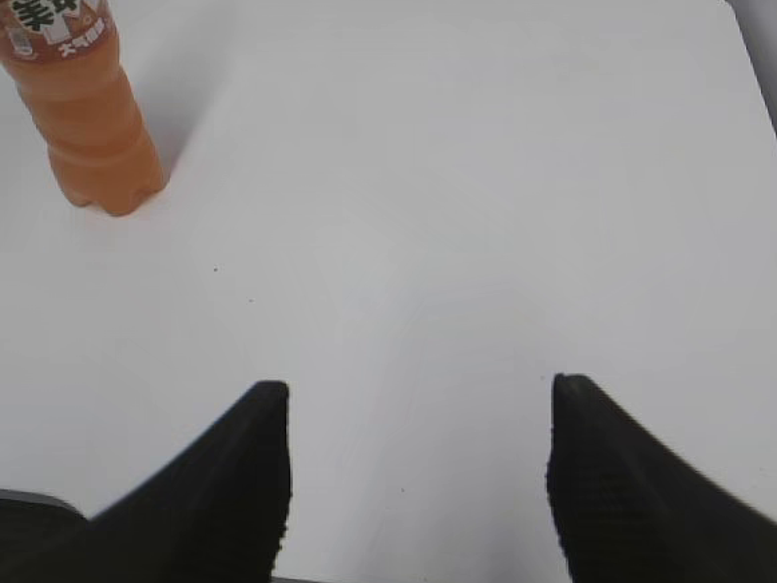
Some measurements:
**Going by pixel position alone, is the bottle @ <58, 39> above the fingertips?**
yes

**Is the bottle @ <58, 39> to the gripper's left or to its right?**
left

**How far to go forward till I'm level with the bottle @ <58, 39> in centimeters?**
25 centimeters

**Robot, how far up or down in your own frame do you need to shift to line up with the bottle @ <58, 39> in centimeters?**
5 centimeters up

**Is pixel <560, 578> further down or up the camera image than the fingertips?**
down

